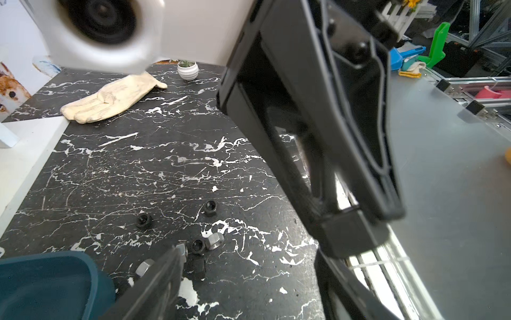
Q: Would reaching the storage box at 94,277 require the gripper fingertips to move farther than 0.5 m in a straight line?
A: no
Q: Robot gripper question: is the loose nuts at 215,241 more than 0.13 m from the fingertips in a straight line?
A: yes
